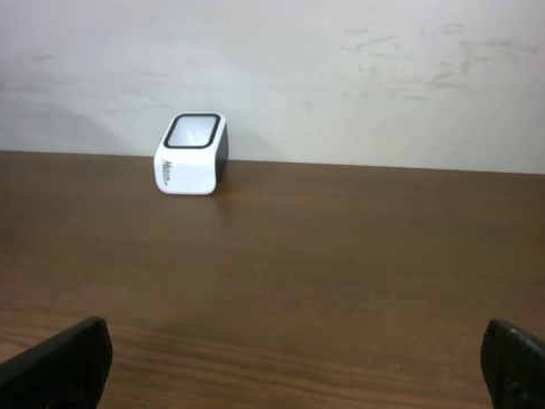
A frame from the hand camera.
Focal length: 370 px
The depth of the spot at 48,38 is 624mm.
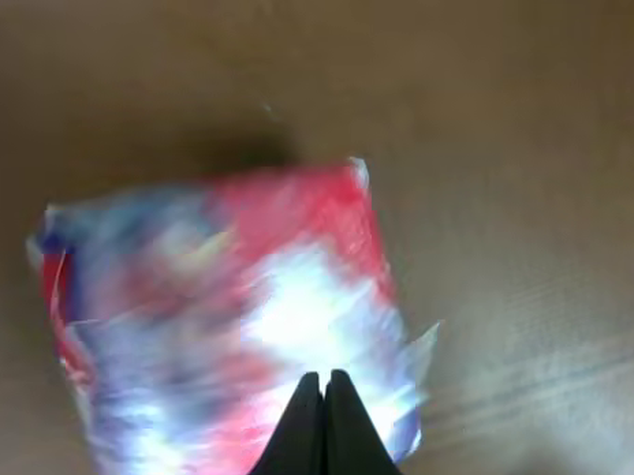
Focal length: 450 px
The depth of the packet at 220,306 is 153mm.
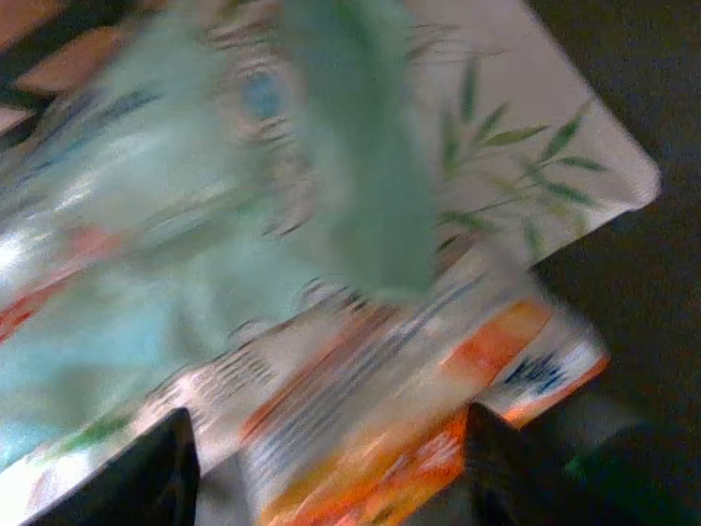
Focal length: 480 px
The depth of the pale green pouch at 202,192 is 75mm.
